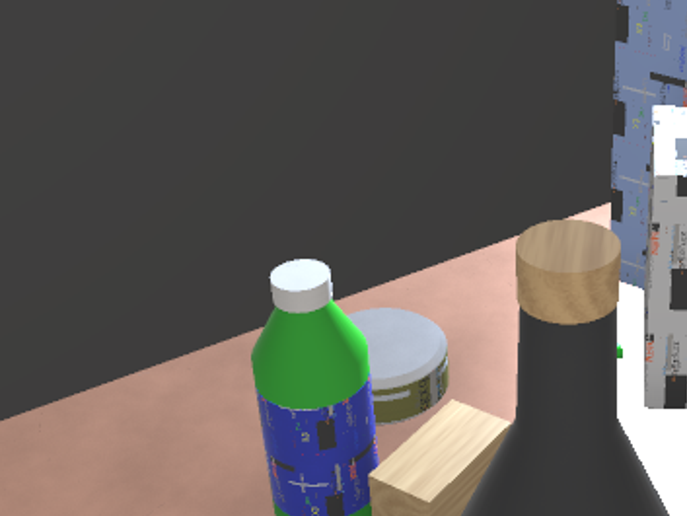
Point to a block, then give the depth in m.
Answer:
[433, 479], 0.660 m

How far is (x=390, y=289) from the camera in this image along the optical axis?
2.976ft

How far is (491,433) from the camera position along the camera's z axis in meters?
0.688

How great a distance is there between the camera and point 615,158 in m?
0.842

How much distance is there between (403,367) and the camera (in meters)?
0.765

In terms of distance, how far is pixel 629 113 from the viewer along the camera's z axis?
2.685 feet

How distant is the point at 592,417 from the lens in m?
0.370

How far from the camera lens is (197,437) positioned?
78.3 centimetres
